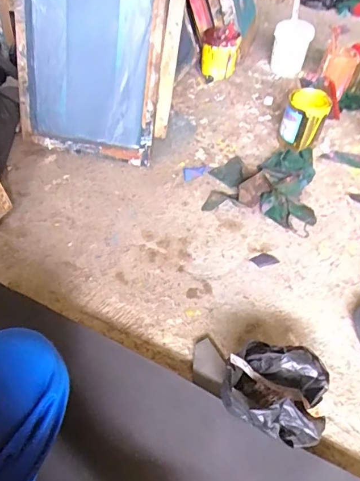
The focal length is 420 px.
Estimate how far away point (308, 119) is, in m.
1.08
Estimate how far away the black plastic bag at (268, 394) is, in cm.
64.6
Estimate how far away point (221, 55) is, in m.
1.37
